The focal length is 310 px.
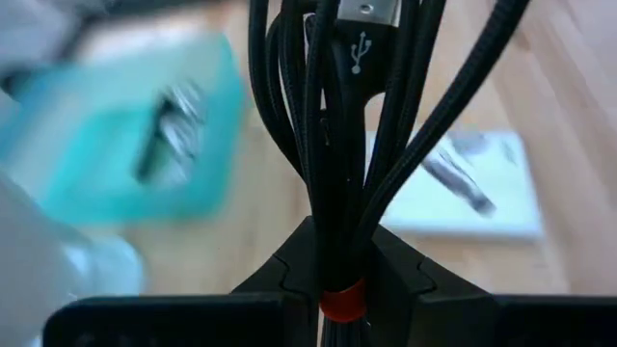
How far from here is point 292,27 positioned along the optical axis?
0.079 m

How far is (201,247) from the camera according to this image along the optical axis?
0.272 meters

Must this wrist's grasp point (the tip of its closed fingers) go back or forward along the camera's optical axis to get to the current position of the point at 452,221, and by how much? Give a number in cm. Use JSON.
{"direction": "forward", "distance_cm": 11.2}

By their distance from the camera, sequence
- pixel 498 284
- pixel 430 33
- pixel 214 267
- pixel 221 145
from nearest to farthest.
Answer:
pixel 430 33, pixel 498 284, pixel 214 267, pixel 221 145

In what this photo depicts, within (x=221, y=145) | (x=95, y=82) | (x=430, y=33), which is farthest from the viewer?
(x=95, y=82)

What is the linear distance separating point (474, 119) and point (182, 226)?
0.284 meters

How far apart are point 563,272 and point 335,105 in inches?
8.52

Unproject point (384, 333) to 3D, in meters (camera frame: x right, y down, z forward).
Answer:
(0.018, 0.038, 0.075)

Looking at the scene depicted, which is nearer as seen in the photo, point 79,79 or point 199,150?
point 199,150

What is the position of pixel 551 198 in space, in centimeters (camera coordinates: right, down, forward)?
(17.9, 1.6, 22.9)

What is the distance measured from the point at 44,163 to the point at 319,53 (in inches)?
17.57

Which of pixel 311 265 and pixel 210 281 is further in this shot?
pixel 210 281

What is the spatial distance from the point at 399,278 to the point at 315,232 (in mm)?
29

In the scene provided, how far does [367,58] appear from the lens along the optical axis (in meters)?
0.086

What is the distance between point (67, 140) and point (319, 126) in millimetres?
444

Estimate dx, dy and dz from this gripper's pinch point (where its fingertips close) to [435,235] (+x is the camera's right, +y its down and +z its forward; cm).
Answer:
(8.3, 2.5, 12.4)

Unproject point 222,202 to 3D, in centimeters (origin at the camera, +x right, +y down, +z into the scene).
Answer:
(-8.3, 2.5, 29.2)

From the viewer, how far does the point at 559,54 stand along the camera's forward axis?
297 mm

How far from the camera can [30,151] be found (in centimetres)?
39.6

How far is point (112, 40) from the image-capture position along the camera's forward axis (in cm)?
50.5

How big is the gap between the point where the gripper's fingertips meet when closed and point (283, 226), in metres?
0.161

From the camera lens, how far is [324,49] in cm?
7.7

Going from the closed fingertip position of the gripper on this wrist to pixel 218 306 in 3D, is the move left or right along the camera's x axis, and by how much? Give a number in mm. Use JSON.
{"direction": "left", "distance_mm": 20}

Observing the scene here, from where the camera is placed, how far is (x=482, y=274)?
214 mm

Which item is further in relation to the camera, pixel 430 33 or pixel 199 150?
pixel 199 150

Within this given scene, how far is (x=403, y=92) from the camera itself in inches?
2.84
